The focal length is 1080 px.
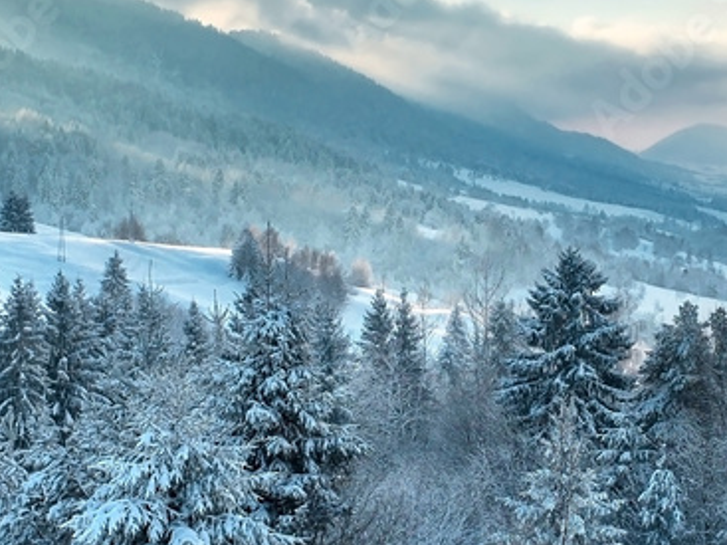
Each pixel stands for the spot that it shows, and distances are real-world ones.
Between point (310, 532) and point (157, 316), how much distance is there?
47.9 metres

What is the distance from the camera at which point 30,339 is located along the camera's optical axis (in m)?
49.4

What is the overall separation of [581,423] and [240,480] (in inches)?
964

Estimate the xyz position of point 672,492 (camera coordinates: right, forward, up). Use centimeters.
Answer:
(1147, 3869, -822)

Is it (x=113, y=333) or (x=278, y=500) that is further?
(x=113, y=333)

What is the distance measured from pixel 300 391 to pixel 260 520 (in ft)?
16.0

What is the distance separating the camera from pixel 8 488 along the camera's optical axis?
1132 inches

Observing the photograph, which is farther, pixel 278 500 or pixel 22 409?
pixel 22 409

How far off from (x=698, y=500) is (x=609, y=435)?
15.0 feet

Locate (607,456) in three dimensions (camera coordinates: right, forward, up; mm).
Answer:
(9075, 39270, -6905)

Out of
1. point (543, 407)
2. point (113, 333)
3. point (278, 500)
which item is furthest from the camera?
point (113, 333)

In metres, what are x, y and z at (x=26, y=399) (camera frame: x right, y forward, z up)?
(-13.19, 46.68, -5.23)

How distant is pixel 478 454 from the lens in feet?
130

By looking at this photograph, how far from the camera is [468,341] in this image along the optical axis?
75.6 metres

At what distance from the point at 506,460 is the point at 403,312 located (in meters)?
30.4

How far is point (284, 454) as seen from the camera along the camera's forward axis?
20682 mm

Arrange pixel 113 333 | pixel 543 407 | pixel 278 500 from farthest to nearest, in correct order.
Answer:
1. pixel 113 333
2. pixel 543 407
3. pixel 278 500

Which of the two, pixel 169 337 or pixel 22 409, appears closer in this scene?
pixel 22 409

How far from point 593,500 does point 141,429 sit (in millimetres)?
12926

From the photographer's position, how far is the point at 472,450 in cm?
4486

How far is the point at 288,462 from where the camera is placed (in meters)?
20.8

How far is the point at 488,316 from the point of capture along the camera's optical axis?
61.9 metres

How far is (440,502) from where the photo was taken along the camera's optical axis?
1173 inches
